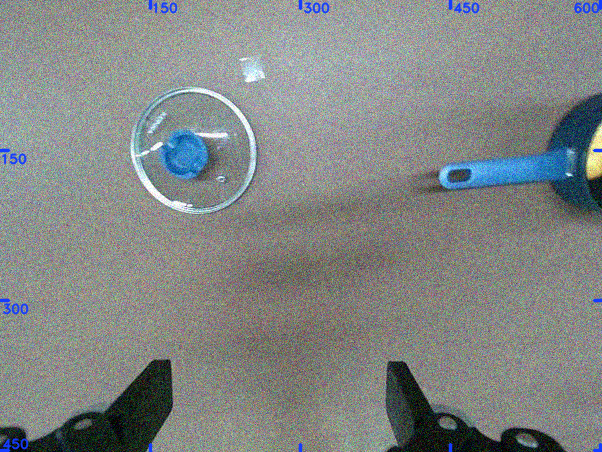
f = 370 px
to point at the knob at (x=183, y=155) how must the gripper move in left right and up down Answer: Left: 143 millimetres, up: 130 millimetres
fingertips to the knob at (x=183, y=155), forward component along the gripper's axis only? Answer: 309 millimetres
